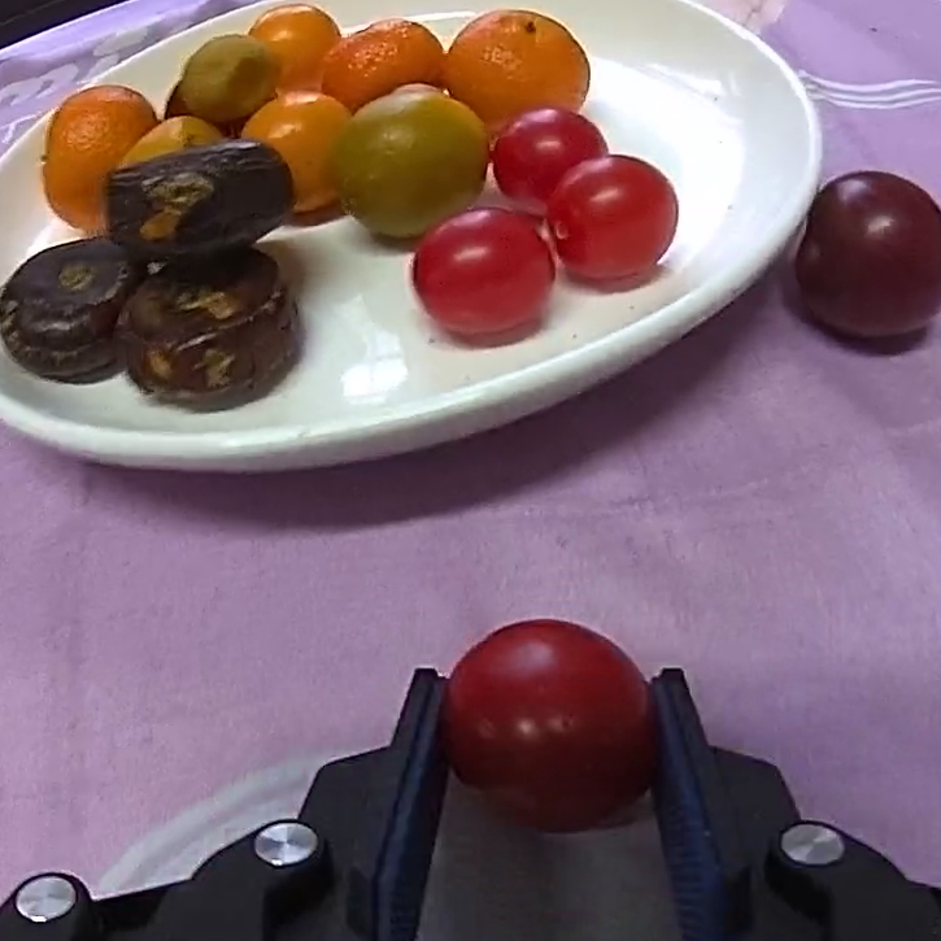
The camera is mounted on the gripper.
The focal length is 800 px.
(1) Fingers open to 5 cm. Is the red cherry tomato near (545, 708) too wide for them?
Solution: no
(2) Along the horizontal axis of the image, is the red cherry tomato near (545, 708) left or right of the white oval plate near (689, 92)?
Solution: left
(3) Does the red cherry tomato near (545, 708) need to move down or up in the image so that it reaches the white oval plate near (689, 92)?
Solution: up
(4) Does the white oval plate near (689, 92) lie closer to the camera than the red cherry tomato near (545, 708), or farther from it?
Solution: farther
